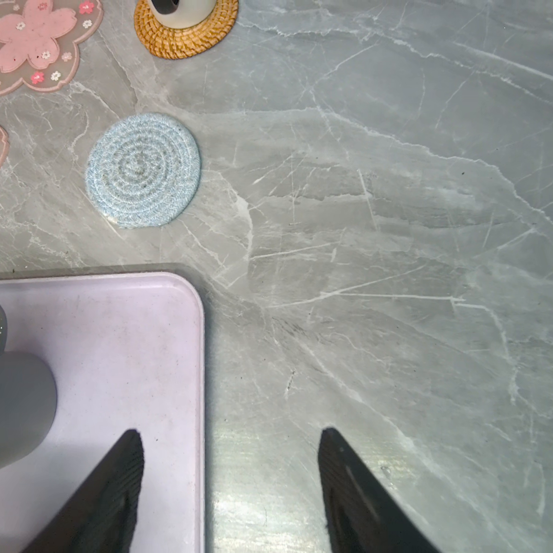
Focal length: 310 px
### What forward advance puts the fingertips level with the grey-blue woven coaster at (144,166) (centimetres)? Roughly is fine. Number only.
22

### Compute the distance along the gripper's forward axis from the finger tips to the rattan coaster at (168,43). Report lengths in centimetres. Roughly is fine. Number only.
30

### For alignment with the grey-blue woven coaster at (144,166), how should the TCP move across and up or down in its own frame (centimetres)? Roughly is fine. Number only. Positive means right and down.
-7, -4

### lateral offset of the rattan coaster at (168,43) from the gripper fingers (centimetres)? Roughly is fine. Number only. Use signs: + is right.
-6

